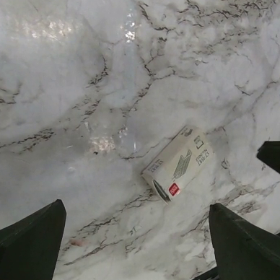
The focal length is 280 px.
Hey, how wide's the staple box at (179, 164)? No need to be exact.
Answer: ~3 centimeters
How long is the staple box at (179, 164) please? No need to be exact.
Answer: ~6 centimeters
